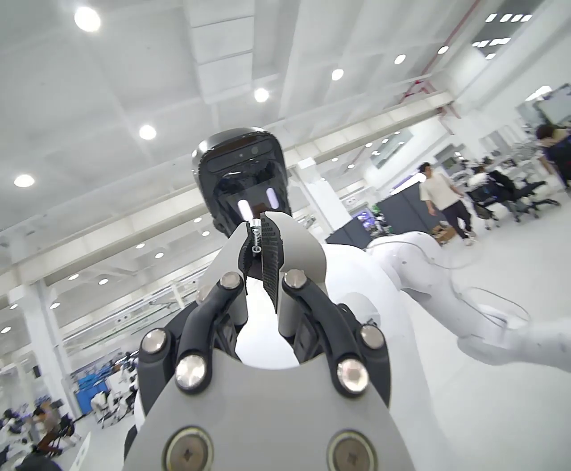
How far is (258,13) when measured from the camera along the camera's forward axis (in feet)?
9.541

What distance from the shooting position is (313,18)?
127.91 inches

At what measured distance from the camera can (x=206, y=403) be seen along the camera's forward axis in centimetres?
5.2

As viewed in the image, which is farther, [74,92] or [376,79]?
[376,79]

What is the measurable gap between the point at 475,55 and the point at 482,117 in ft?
5.259

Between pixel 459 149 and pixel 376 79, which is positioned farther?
pixel 459 149

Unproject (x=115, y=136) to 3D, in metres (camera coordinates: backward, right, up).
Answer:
(-3.384, -2.544, 1.478)

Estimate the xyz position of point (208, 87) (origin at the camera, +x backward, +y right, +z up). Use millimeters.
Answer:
(-3472, -1082, 2324)

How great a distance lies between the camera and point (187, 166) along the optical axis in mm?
4598

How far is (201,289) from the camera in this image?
0.086 m

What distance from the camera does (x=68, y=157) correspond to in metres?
3.254

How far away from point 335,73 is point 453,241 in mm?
4041

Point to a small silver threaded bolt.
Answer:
(255, 237)

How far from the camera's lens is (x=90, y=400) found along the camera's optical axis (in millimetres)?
4041

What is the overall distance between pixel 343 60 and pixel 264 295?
5412 mm

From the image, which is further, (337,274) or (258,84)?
(258,84)

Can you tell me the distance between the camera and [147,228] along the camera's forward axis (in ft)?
15.312

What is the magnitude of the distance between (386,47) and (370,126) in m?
1.945
